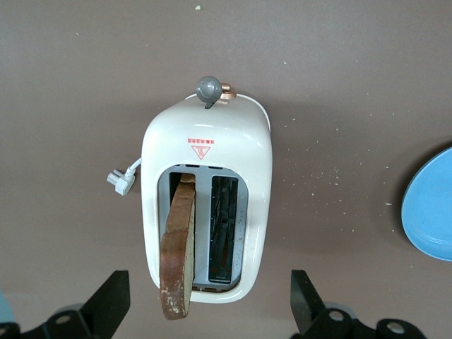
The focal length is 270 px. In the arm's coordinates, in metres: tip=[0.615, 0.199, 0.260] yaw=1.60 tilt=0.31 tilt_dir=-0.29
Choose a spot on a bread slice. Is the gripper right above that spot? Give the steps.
Bread slice: pixel (178, 240)
Spot straight below the gripper: (229, 189)
Error right in the picture ≈ -0.034 m
Error up in the picture ≈ -0.013 m
Picture right, in the arm's axes = (cos(yaw), sin(yaw)) = (cos(1.60), sin(1.60)) = (-0.029, 1.000)
Picture up, in the arm's axes = (-sin(yaw), cos(yaw)) = (-1.000, -0.029)
Move = error right · picture right + error up · picture up = -0.034 · (-0.029, 1.000) + (-0.013) · (-1.000, -0.029) = (0.014, -0.034) m
New position = tip + move = (0.615, 0.199) + (0.014, -0.034) = (0.629, 0.165) m
Length of the move = √(0.014² + (-0.034)²) = 0.037 m
Lined up (within 0.02 m)? 0.037 ≥ 0.02, so no
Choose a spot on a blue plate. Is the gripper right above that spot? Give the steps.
Blue plate: pixel (427, 199)
Spot straight below the gripper: (229, 189)
Error right in the picture ≈ 0.283 m
Error up in the picture ≈ -0.073 m
Picture right, in the arm's axes = (cos(yaw), sin(yaw)) = (cos(1.60), sin(1.60)) = (-0.029, 1.000)
Picture up, in the arm's axes = (-sin(yaw), cos(yaw)) = (-1.000, -0.029)
Move = error right · picture right + error up · picture up = 0.283 · (-0.029, 1.000) + (-0.073) · (-1.000, -0.029) = (0.065, 0.285) m
New position = tip + move = (0.615, 0.199) + (0.065, 0.285) = (0.680, 0.484) m
Length of the move = √(0.065² + 0.285²) = 0.292 m
Lined up (within 0.02 m)? 0.292 ≥ 0.02, so no
